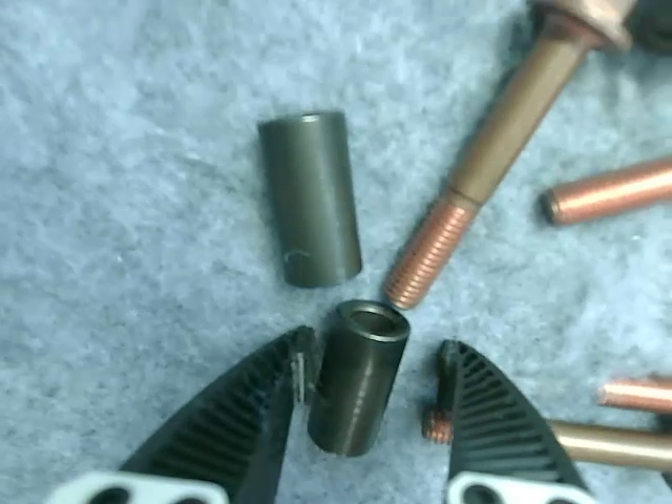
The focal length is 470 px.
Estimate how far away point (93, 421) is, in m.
0.13
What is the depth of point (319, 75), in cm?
9.9
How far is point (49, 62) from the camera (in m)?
0.10
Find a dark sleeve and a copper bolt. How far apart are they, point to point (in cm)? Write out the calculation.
Dark sleeve: at (357, 379), depth ≈ 10.7 cm
Copper bolt: at (505, 146), depth ≈ 9.4 cm
Difference across the image ≈ 5.8 cm
Depth difference = 10.7 - 9.4 = 1.3 cm
Total distance = √(difference across the image² + depth difference²) = √(5.8² + 1.3²) = 5.9 cm
